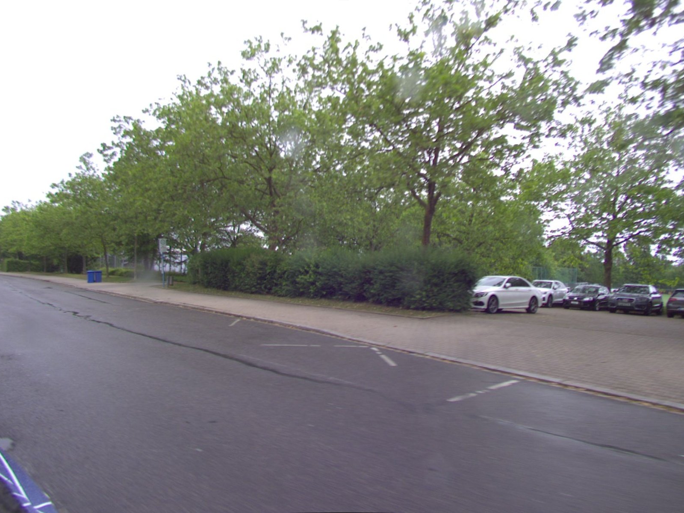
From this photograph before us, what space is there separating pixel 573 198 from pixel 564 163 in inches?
260

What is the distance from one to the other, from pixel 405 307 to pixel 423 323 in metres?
2.63

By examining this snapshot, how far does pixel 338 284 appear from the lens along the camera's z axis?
1708 centimetres

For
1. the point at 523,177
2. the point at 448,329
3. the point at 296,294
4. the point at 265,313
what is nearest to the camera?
the point at 448,329

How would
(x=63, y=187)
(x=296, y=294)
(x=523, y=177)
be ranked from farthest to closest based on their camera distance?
(x=63, y=187) > (x=296, y=294) > (x=523, y=177)

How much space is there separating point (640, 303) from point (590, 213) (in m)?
10.3

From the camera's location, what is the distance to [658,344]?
8.50 metres

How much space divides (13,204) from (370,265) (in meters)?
80.1

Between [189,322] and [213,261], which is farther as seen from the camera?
[213,261]

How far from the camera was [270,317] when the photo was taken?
13818 mm

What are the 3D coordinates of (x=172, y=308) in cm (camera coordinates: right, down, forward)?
(-736, 217, 1862)

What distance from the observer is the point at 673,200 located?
826 inches

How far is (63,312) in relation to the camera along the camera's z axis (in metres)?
15.3

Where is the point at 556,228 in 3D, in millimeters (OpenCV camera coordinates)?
(13766, -1701, 27147)

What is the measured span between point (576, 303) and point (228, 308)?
18.6m

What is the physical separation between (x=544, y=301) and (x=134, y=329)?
1528cm

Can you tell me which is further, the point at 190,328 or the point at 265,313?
the point at 265,313

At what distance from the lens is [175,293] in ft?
88.9

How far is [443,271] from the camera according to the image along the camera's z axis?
43.7 ft

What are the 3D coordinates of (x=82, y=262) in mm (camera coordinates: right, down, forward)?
(-32165, 775, 53331)

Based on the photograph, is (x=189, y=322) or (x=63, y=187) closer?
(x=189, y=322)

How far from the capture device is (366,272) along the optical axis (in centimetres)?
1600

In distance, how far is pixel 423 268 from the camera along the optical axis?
1357cm
